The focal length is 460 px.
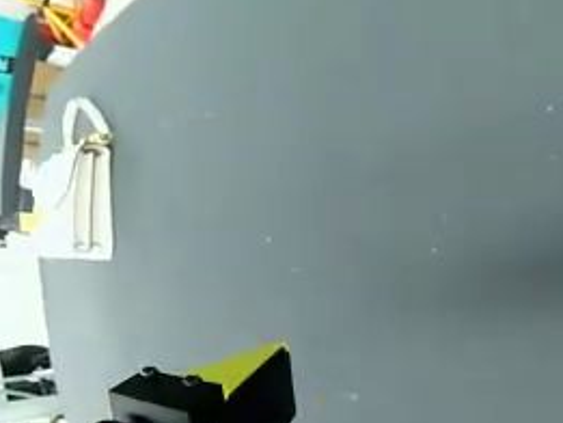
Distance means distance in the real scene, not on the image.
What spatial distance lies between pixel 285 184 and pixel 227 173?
6.9 centimetres

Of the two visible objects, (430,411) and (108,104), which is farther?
(108,104)

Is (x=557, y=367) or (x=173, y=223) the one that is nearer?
(x=557, y=367)

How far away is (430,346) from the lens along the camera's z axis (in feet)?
0.782

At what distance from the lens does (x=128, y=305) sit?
50.8cm

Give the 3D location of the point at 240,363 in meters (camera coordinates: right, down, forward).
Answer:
(-0.012, 0.038, 0.113)

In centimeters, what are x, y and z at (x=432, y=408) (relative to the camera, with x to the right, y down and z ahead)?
(7.9, 11.6, 23.7)

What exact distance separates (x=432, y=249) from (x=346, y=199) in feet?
0.217

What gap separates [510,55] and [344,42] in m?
0.117

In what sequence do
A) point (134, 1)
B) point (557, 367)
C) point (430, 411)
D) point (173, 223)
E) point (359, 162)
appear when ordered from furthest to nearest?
point (134, 1) > point (173, 223) > point (359, 162) > point (430, 411) > point (557, 367)

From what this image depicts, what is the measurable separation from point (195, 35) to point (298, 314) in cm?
28.2

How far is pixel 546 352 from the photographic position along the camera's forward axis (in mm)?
191

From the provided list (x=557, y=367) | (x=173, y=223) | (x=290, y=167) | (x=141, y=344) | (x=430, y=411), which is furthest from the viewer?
(x=141, y=344)

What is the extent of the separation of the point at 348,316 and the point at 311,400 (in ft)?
0.247

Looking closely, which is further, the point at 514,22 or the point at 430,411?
the point at 430,411

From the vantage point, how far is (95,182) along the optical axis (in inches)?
21.40

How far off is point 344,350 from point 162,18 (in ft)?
1.334

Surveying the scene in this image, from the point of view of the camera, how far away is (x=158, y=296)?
0.452 m

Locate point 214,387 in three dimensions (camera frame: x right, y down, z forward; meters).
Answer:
(-0.017, 0.038, 0.096)

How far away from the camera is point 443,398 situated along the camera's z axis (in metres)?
0.232

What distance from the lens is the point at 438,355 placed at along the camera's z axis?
234 mm

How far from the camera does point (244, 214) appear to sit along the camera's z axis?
35.1 cm

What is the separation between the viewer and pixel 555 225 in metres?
0.190
